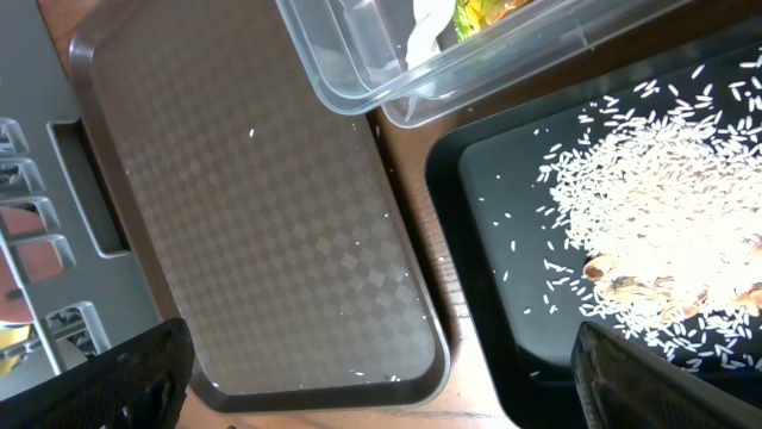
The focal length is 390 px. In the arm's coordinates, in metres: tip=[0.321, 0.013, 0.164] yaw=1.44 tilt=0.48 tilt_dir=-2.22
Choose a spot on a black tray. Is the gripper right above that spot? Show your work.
Black tray: pixel (485, 159)
Where the gripper would land: (489, 221)
Gap right in the image ≈ -0.004 m
Gap up in the image ≈ 0.039 m
Image right, in the arm's axes = (cos(yaw), sin(yaw)) = (cos(1.44), sin(1.44)) = (0.130, 0.991)
Image up, in the arm's axes = (-sin(yaw), cos(yaw)) = (-0.991, 0.130)
Move = gap right · image right + gap up · image up = -0.004 · (0.130, 0.991) + 0.039 · (-0.991, 0.130) = (-0.039, 0.001) m
New position = tip + move = (0.321, 0.013) + (-0.039, 0.001) = (0.282, 0.014) m
Distance to move = √((-0.039)² + 0.001²) = 0.039 m
Lined up (within 0.02 m)? 0.039 ≥ 0.02, so no
